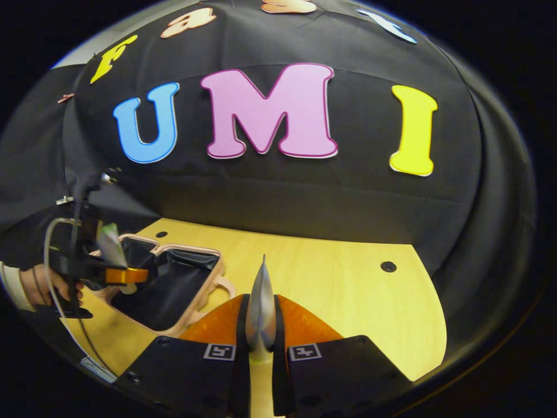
depth of the spot at (180, 163)
[A] 21.7 cm [B] 13.5 cm [C] 34.8 cm [D] 55.9 cm
=> [D] 55.9 cm
What is the distance between the spot at (373, 194) and the spot at (146, 333), measured point to point?
[A] 74.1 cm [B] 149.8 cm [C] 52.2 cm [D] 105.4 cm
=> [A] 74.1 cm
Looking at this photo, would you say the spot at (170, 227) is nearer to the camera than the spot at (402, 193)?
[A] No [B] Yes
=> [A] No
Can you tell me whether the spot at (272, 208) or the spot at (146, 333) is closer to the camera?
[A] the spot at (272, 208) [B] the spot at (146, 333)
=> [B] the spot at (146, 333)
Is the gap between the camera and the spot at (248, 265) smaller than 87 cm?
[A] No [B] Yes
=> [B] Yes
How much distance separates the camera from the spot at (373, 194)?
[A] 162.7 cm [B] 51.2 cm [C] 91.3 cm
=> [B] 51.2 cm
